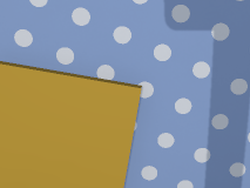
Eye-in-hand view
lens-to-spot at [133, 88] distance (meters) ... 0.16
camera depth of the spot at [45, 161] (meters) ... 0.17
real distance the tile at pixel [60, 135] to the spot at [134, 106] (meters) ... 0.03
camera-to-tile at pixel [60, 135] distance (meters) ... 0.17
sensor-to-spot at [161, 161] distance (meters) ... 0.17
